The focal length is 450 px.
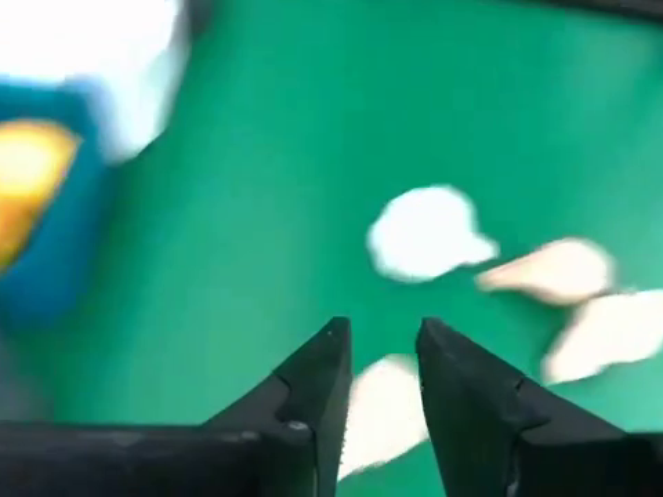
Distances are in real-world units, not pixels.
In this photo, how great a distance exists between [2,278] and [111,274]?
7.7 cm

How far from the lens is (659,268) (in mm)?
303

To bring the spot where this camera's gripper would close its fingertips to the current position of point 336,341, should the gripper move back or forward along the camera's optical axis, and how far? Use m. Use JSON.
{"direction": "back", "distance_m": 0.024}

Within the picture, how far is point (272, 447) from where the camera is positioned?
41mm

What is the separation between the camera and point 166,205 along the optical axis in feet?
0.934

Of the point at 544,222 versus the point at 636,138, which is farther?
the point at 636,138

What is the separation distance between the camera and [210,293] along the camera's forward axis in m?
0.259

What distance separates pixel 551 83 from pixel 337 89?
19.4 cm

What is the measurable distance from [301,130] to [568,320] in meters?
0.222

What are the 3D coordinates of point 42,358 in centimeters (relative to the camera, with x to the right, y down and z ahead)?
(-14.8, 5.6, 23.2)

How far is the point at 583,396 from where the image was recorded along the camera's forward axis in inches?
9.89

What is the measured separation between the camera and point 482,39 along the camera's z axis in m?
0.409

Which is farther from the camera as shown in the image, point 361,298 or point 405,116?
point 405,116

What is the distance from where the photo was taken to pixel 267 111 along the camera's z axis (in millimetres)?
334

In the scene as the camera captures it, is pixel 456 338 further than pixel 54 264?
No

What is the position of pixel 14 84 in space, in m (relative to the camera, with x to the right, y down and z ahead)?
(-0.170, -0.088, 0.245)

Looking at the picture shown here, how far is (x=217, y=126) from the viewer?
0.322m

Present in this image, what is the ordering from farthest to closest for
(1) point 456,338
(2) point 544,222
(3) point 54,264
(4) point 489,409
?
(2) point 544,222 > (3) point 54,264 > (1) point 456,338 > (4) point 489,409

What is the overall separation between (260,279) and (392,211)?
0.321 feet

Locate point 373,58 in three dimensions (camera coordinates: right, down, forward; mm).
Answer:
(36, -161, 378)

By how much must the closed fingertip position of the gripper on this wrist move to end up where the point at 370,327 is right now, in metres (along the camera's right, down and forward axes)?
(0.009, 0.026, 0.150)

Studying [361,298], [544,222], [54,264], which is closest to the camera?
[54,264]

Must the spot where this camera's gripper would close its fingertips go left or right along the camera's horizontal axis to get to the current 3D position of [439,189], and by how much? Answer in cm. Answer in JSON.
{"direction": "right", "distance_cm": 6.3}

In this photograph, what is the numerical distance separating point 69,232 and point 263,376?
121 millimetres

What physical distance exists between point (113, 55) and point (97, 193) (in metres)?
0.075

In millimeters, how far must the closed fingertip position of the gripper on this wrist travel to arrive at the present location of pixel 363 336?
151

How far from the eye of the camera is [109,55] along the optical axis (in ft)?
0.787
